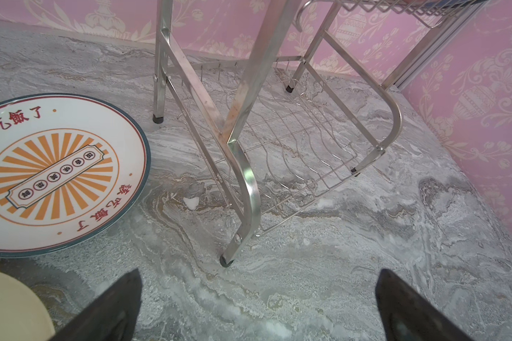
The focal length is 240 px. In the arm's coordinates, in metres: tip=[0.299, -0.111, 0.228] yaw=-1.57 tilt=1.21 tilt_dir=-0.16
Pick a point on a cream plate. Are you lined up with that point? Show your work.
Cream plate: at (37, 171)
Where the gripper would land, going straight down: (180, 334)
Error right in the picture ≈ -0.191 m
Error up in the picture ≈ 0.137 m
Picture right, in the arm's axes = (cos(yaw), sin(yaw)) = (cos(-1.57), sin(-1.57)) = (0.001, -1.000)
Picture up, in the arm's axes = (-sin(yaw), cos(yaw)) = (1.000, 0.001)
Move = error right * picture right + error up * picture up = -0.191 * (0.001, -1.000) + 0.137 * (1.000, 0.001) = (0.137, 0.191) m
Target = tip + move = (0.299, -0.111) + (0.137, 0.191) = (0.436, 0.080) m
Length of the move = sqrt(0.137^2 + 0.191^2) = 0.235 m
Lined up (within 0.02 m)? 0.235 >= 0.02, so no
